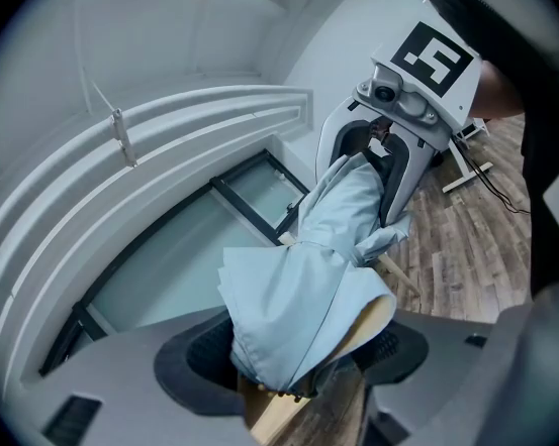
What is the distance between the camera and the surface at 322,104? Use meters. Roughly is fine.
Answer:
2.11
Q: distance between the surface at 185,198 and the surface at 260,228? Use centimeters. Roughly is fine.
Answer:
83
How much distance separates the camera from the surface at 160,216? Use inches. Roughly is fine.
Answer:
48
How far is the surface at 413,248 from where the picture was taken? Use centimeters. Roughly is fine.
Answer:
110
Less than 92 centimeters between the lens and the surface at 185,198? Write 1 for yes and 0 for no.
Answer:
0
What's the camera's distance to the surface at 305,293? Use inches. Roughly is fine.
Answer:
3
